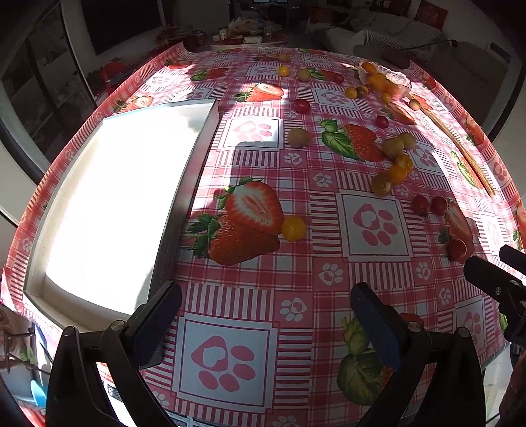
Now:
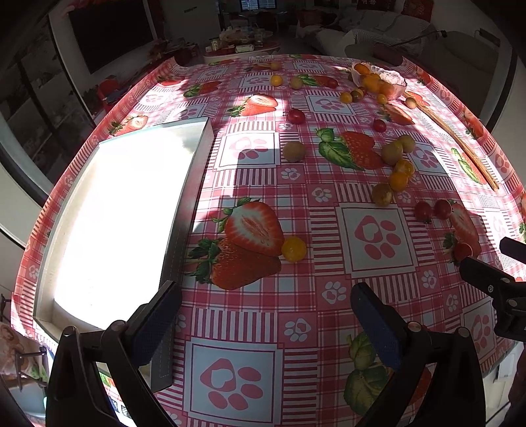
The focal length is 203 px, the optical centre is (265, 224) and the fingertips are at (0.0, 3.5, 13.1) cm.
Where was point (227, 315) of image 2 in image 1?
[223, 291]
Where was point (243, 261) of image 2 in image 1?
[242, 238]
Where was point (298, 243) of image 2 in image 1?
[298, 223]
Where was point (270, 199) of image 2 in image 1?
[271, 181]
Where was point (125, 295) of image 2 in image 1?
[120, 270]
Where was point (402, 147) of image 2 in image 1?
[403, 143]
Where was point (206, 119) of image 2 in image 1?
[213, 101]
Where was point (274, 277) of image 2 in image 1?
[273, 255]
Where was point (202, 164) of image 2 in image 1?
[206, 144]
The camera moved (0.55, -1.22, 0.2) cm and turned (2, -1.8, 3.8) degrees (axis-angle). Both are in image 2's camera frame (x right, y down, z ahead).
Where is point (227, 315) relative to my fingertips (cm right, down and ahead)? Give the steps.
In image 1: (223, 291)
Lens distortion: too large to triangulate
Depth: about 14.1 cm
Right of the camera: about -2.8 cm
Down from the camera: about 6.9 cm
From the fingertips = (right, down, depth) - fingertips = (-2.8, 6.9, 14.1) - (0.0, 3.5, 13.1) = (-2.8, 3.4, 1.0) cm
If I closed now, would that point be between the fingertips? no
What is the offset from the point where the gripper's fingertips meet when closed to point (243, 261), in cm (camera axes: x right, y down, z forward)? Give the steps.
In image 1: (242, 238)
Lens distortion: small
With the camera's turn undone = (242, 238) rotated by (-2, 1.8, -3.8) degrees = (250, 246)
Parallax in y = 246 - 261 = -15 px
Pixels from centre = 246 - 224 = 22 px
Depth = (focal length * move down - pixels from centre * move ahead) / parallax = (203 * (-1.22) - 22 * 0.2) / (-15) = (-247.66 - 4.4) / (-15) = -252.06 / (-15) = 16.8 cm
Right of the camera = (x - centre x) * depth / focal length = (243 - 265) * 16.8 / 203 = -1.8 cm
Down from the camera = (y - centre y) * depth / focal length = (261 - 224) * 16.8 / 203 = 3.1 cm
From the fingertips = (right, down, depth) - fingertips = (-1.8, 3.1, 16.8) - (0.0, 3.5, 13.1) = (-1.8, -0.4, 3.7) cm
If I closed now, would that point be between the fingertips? no
